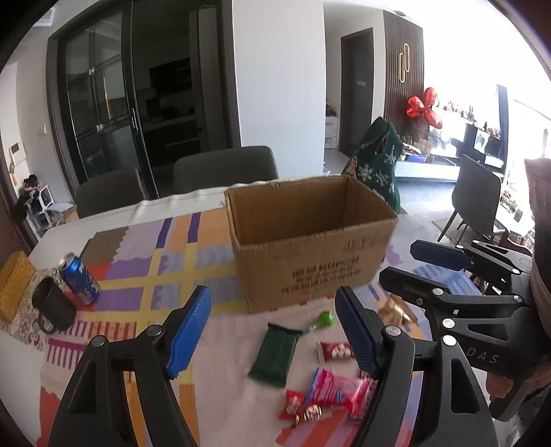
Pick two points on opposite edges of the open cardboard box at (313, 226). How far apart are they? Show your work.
Real size ≈ 20.6 cm
Edges: (304, 177), (327, 296)
Apparent size = √((327 - 304)² + (296 - 177)²) = 121 px
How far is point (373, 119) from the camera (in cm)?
225.0
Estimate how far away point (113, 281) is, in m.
0.371
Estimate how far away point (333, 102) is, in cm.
308.2
